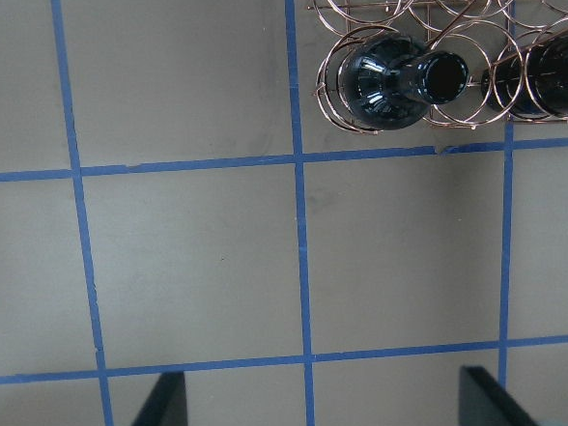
Q1. How much distance lies between point (x=131, y=159) and point (x=121, y=282), point to point in inches? Tell me briefly.
A1. roughly 5.6 inches

Q2. Estimate, in the real 3D scene, the distance from point (x=10, y=162) to point (x=89, y=32). Report lengths in inches. Tell me briefly.
A2. Approximately 6.6 inches.

Q3. Find the depth of point (x=59, y=194). Report lengths in inches. Tell me briefly.
A3. Close to 19.7 inches.

